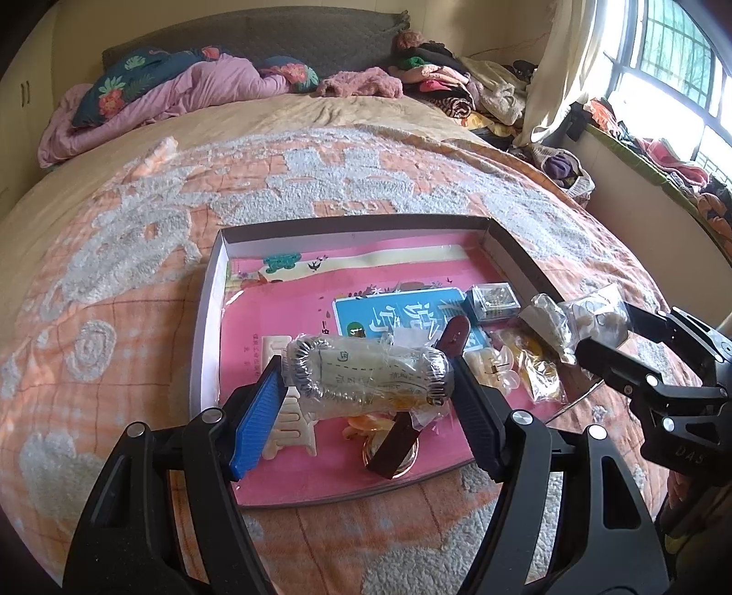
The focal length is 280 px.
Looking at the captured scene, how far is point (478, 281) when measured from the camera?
278 millimetres

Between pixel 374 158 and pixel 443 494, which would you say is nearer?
pixel 443 494

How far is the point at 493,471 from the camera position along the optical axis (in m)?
0.061

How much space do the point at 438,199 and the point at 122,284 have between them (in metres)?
0.427

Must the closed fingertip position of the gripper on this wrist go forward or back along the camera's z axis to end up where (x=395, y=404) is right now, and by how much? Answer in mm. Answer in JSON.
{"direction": "back", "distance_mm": 26}

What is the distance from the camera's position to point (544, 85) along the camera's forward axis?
42.91 inches

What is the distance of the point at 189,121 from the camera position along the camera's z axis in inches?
29.42

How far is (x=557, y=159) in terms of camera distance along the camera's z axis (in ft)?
3.794

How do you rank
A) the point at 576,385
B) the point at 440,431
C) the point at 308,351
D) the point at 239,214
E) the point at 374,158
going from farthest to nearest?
1. the point at 374,158
2. the point at 239,214
3. the point at 576,385
4. the point at 440,431
5. the point at 308,351

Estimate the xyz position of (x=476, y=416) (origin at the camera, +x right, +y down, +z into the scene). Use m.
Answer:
(0.036, 0.040, 0.079)

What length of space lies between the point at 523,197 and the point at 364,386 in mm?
523

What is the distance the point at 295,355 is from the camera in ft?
0.336

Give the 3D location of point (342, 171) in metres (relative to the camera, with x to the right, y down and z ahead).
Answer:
(-0.037, -0.195, 0.428)

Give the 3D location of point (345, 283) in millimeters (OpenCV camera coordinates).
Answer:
(-18, -8, 251)

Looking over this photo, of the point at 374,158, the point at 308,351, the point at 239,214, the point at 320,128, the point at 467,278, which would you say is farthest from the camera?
the point at 320,128

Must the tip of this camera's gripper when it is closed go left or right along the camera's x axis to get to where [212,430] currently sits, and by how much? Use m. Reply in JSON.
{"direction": "left", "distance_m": 0.043}

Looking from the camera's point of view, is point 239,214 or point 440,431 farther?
point 239,214

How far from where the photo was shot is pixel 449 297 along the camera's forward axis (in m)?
0.252

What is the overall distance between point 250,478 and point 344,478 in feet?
0.189

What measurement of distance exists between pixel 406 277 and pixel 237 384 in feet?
0.581

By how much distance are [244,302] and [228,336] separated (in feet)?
0.119

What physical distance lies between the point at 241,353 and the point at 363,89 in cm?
136.6

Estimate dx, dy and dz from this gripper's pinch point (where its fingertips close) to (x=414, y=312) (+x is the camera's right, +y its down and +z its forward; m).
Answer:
(0.041, -0.017, 0.103)

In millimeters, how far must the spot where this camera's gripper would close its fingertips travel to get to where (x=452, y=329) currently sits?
49

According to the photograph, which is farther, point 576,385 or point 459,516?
point 576,385

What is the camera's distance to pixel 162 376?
0.538 feet

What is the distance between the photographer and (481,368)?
0.575 feet
